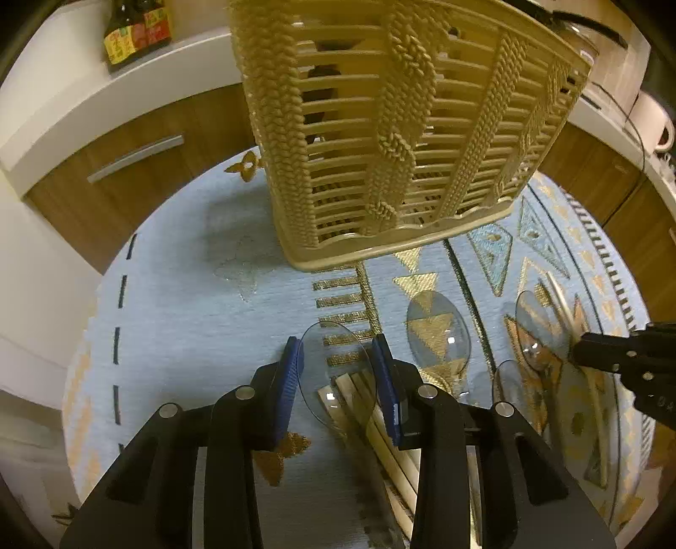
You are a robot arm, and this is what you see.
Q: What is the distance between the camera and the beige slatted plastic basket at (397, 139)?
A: About 0.084 meters from the camera.
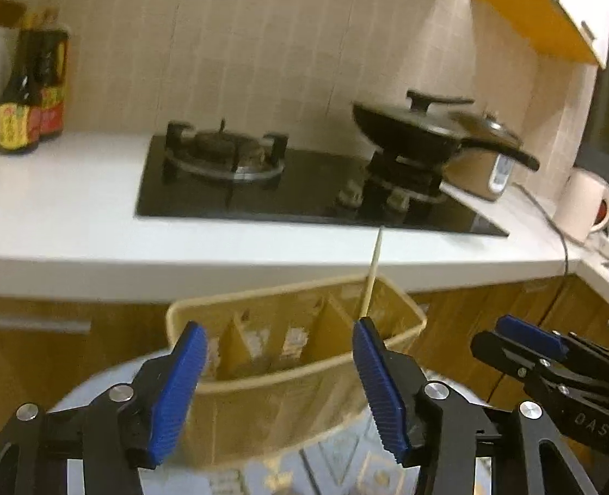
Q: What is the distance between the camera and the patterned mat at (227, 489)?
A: About 0.225 meters from the camera.
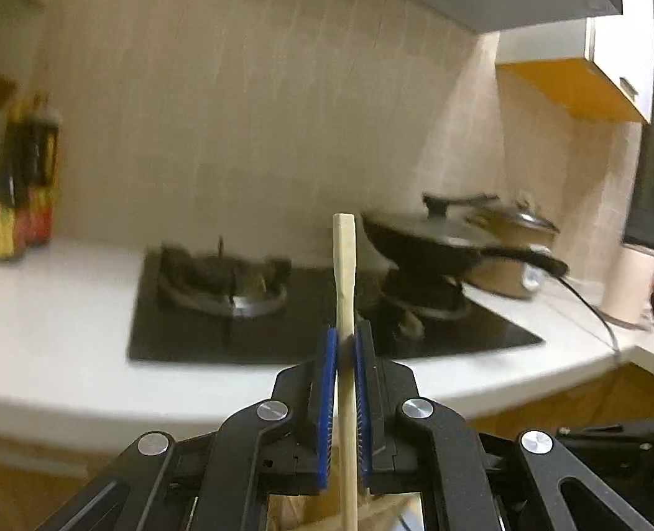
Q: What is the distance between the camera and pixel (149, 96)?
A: About 0.715 meters from the camera.
